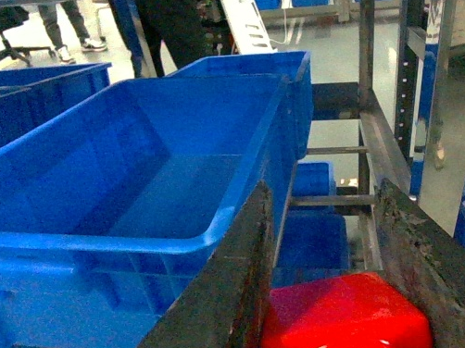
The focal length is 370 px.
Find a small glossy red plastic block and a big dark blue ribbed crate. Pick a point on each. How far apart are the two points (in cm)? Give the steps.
Small glossy red plastic block: pixel (354, 313), depth ~ 7.3 cm
Big dark blue ribbed crate: pixel (108, 205), depth ~ 62.4 cm
Difference across the image ~ 31.7 cm
Depth difference = 62.4 - 7.3 = 55.1 cm
Total distance = sqrt(difference across the image**2 + depth difference**2) = sqrt(31.7**2 + 55.1**2) = 63.6 cm
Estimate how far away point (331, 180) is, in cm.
127.9
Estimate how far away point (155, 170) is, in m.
0.712
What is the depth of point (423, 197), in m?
0.336
